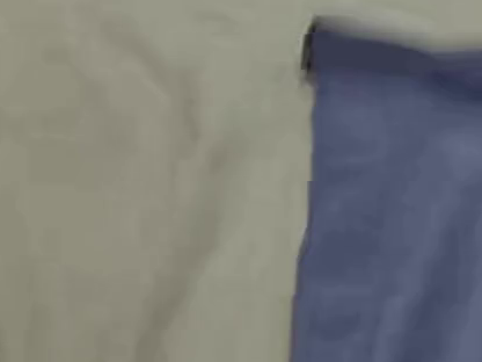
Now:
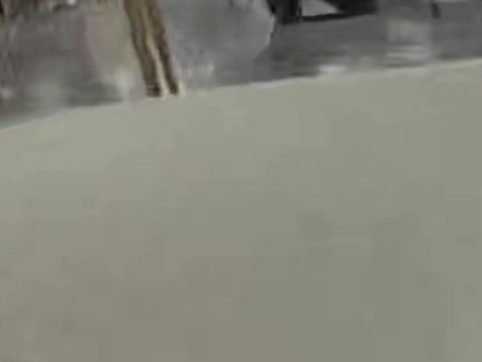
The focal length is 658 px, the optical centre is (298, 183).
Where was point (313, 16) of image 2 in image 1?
out of view
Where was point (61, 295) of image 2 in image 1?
[180, 8]
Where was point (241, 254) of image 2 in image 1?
out of view
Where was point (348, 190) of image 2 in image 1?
out of view
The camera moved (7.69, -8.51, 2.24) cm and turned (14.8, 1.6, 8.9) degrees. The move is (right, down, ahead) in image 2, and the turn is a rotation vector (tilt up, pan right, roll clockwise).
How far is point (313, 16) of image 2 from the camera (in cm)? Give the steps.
Match in image 1: out of view, so can't triangulate
Depth ≈ 379.7 cm
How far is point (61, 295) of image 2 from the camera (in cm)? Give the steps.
Match in image 1: (180, 8)
Lens distortion: too large to triangulate
Depth ≈ 54.4 cm
